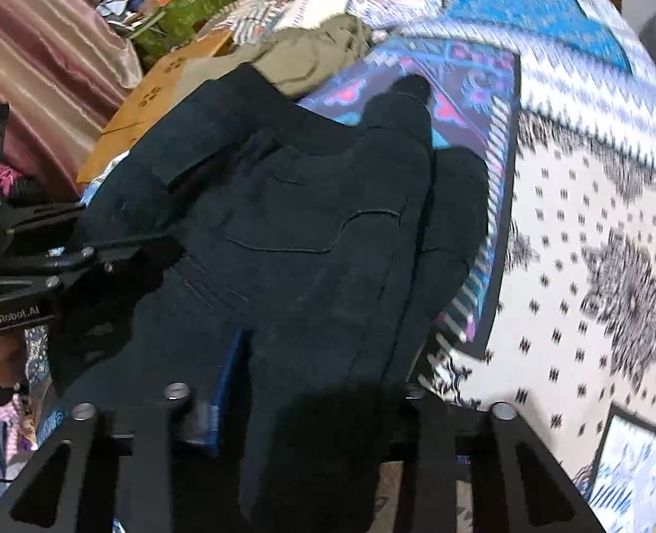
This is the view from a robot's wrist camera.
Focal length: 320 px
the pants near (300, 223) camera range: 6 inches
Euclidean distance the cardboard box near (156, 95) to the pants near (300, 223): 29 inches
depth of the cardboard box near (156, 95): 25 inches
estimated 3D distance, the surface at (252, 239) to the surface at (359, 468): 5 inches
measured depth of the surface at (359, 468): 3 inches
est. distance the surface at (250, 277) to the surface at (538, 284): 6 inches
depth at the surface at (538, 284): 6 inches
